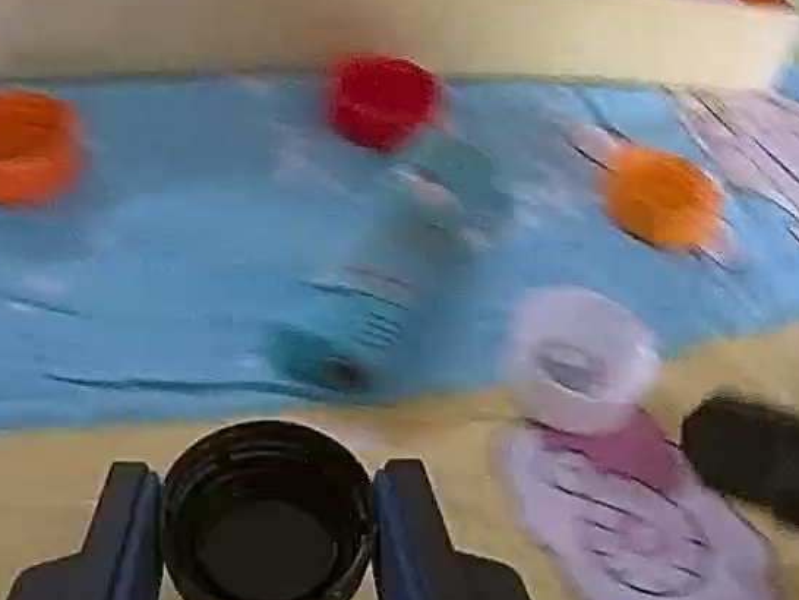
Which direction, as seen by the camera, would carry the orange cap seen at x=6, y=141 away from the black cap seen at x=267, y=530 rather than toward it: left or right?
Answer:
left
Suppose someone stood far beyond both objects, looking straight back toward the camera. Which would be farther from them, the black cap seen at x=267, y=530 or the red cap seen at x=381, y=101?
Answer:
the black cap
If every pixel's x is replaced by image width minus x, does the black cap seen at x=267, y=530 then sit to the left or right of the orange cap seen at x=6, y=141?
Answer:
left
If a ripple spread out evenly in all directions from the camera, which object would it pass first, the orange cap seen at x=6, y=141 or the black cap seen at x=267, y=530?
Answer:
the black cap
